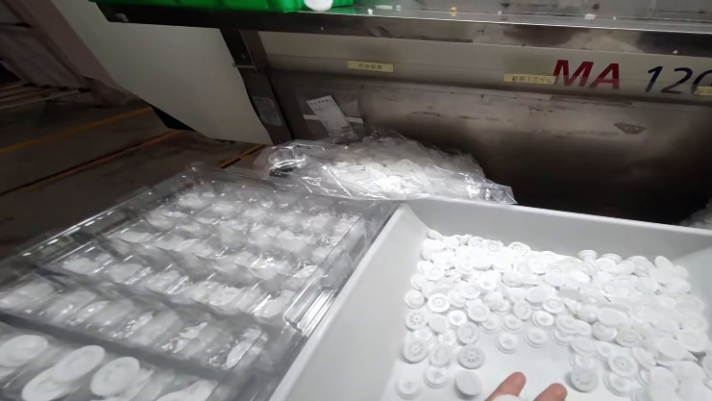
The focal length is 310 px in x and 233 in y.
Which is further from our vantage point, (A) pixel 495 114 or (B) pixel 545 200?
(B) pixel 545 200

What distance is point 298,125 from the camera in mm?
639

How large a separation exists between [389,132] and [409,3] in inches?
9.62

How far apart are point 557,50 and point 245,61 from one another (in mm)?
497

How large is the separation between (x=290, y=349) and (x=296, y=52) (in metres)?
0.534

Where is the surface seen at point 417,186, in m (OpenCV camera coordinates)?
(0.086, -0.027, 0.437)

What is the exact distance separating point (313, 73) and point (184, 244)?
374 mm

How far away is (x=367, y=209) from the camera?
419mm

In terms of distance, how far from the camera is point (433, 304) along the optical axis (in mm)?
386

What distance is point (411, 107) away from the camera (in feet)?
1.676

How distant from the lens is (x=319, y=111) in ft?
1.898

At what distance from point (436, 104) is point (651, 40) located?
1.071ft

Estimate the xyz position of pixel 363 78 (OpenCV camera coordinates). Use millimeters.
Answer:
(11, -262, 500)

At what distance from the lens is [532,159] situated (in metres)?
0.517

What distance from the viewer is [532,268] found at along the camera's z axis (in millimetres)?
396

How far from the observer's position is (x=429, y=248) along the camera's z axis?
0.454m

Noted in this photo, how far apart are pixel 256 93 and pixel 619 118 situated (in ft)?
2.051

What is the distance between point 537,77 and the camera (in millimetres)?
379

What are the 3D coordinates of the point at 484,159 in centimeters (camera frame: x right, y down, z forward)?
(25.3, -10.6, 57.2)

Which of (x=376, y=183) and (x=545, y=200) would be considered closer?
(x=376, y=183)
